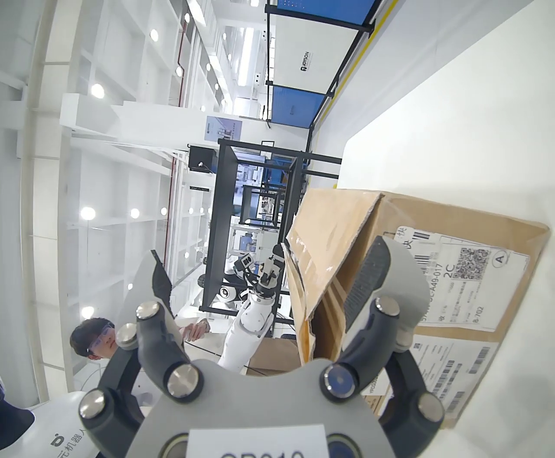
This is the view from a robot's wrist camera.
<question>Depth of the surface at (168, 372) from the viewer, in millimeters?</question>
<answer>60 millimeters</answer>
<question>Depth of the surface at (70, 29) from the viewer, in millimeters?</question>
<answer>2327 millimeters</answer>
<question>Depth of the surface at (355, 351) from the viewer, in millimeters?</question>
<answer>64 millimeters</answer>
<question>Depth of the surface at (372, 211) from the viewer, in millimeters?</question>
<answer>155 millimeters</answer>
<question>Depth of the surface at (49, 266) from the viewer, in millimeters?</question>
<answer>2843 millimeters</answer>
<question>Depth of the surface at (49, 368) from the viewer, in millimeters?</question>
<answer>2852 millimeters</answer>
